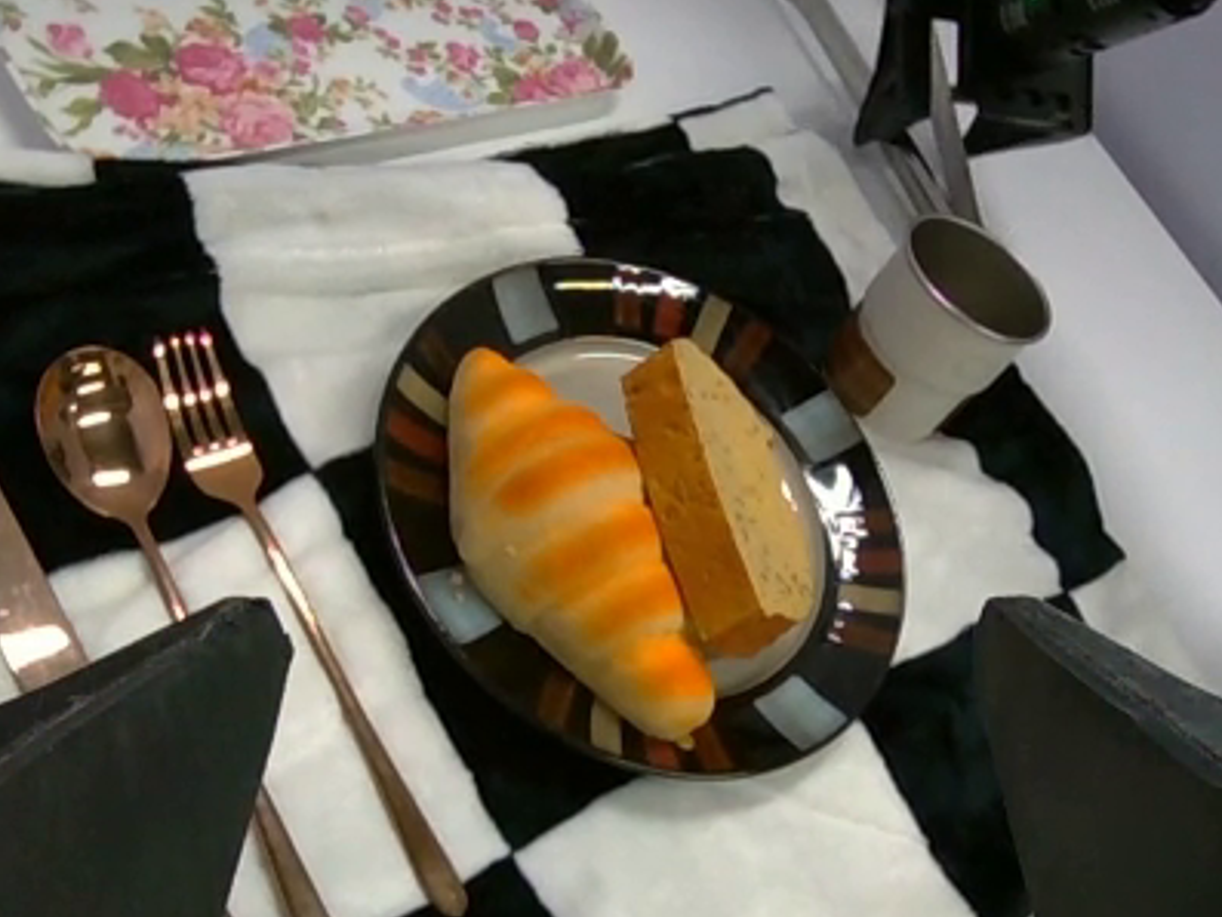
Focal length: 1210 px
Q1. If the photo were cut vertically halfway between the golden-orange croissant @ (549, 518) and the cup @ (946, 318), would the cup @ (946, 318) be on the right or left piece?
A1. right

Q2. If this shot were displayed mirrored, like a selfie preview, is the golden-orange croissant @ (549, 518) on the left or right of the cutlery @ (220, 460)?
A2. left

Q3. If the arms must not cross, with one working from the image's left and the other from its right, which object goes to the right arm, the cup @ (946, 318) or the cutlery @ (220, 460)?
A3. the cup

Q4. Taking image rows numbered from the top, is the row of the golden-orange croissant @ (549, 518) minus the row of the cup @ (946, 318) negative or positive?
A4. positive

